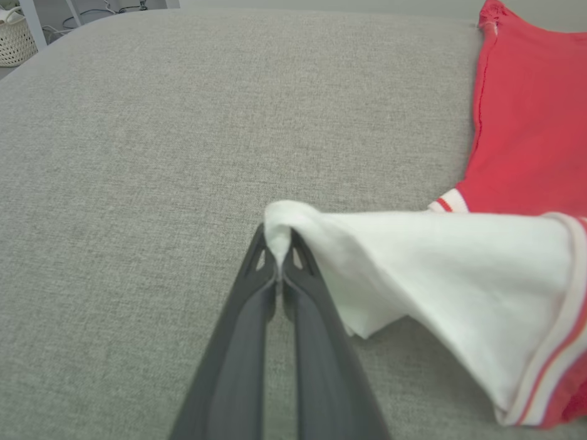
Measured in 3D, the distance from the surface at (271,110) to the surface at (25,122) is eighteen centimetres.
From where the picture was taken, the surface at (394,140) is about nineteen centimetres away.
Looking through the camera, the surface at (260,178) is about seventeen centimetres away.
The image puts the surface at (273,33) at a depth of twenty-eight centimetres.
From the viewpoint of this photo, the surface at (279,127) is nineteen centimetres away.
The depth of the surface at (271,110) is twenty centimetres.
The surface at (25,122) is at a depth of twenty centimetres.
